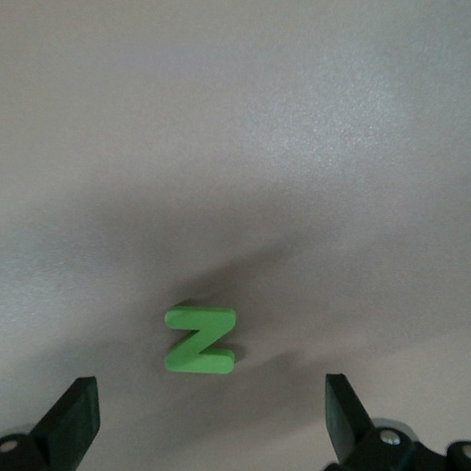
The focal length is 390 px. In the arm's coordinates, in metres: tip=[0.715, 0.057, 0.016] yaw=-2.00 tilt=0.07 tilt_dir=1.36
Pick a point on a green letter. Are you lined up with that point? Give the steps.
Green letter: pixel (190, 355)
Going straight down, the gripper lands at: (216, 365)
Gap right in the picture ≈ -0.012 m
Gap up in the picture ≈ 0.004 m
Picture right, in the arm's axes = (cos(yaw), sin(yaw)) = (cos(-2.00), sin(-2.00)) = (-0.416, -0.909)
Picture up, in the arm's axes = (-sin(yaw), cos(yaw)) = (0.909, -0.416)
Move = gap right · picture right + gap up · picture up = -0.012 · (-0.416, -0.909) + 0.004 · (0.909, -0.416) = (0.009, 0.009) m
New position = tip + move = (0.715, 0.057) + (0.009, 0.009) = (0.724, 0.066) m
Length of the move = √(0.009² + 0.009²) = 0.013 m
Lined up (within 0.02 m)? 0.013 < 0.02, so yes
